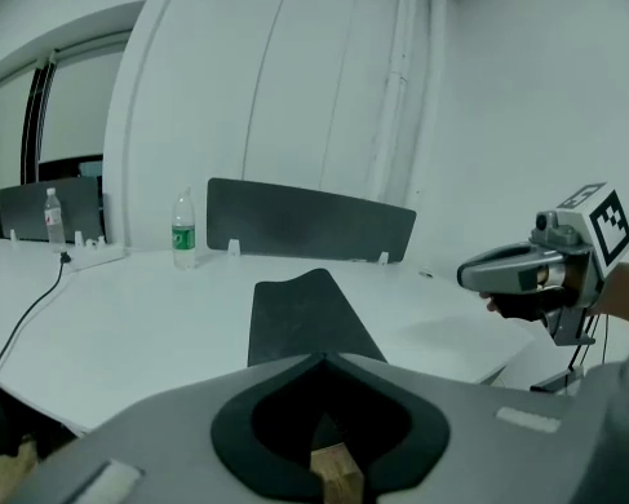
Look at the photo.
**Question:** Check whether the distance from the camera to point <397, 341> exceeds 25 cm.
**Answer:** yes

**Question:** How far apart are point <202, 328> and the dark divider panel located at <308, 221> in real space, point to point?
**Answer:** about 47.6 cm

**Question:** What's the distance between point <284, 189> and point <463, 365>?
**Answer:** about 67.4 cm

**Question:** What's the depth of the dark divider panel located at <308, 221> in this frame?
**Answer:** about 67.8 cm

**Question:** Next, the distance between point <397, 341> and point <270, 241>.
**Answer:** about 50.3 cm

